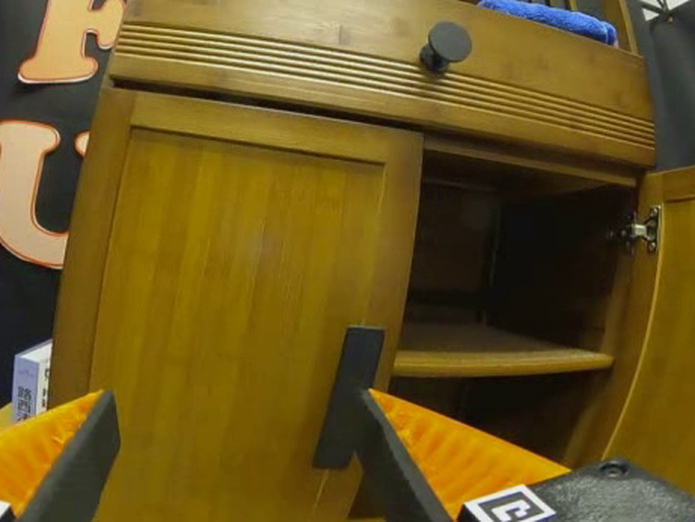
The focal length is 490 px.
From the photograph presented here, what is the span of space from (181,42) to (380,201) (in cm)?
22.5

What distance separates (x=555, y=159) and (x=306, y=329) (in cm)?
28.7

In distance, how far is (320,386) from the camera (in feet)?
1.293

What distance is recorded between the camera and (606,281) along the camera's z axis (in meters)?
0.494

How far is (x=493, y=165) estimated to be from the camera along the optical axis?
1.446 feet

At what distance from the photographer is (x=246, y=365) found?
0.378 metres

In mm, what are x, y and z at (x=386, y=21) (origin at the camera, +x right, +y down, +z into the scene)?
(44, -236, 381)

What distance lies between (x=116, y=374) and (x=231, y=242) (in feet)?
0.519

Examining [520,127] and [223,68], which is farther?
[520,127]

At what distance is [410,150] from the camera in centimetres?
39.1

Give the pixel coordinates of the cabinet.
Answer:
[365, 49]

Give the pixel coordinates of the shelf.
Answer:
[502,352]

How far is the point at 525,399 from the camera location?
2.033 feet

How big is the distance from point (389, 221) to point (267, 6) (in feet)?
0.771

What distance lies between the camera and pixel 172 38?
34.0 centimetres

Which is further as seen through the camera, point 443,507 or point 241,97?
point 241,97

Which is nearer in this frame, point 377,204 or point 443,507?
point 443,507

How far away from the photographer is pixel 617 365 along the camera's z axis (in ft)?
1.467

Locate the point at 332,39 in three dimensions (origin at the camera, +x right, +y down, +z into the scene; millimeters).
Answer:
(-6, -210, 370)
